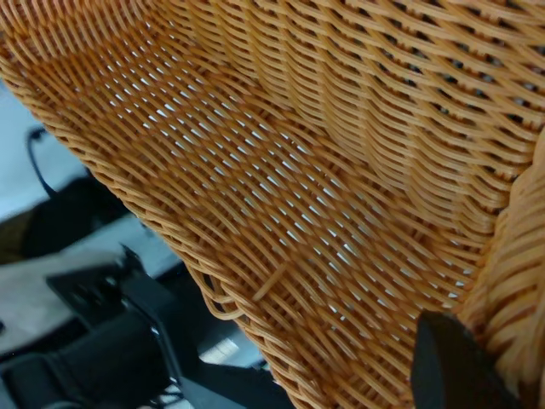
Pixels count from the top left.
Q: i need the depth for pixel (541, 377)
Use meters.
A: 0.094 m, roughly.
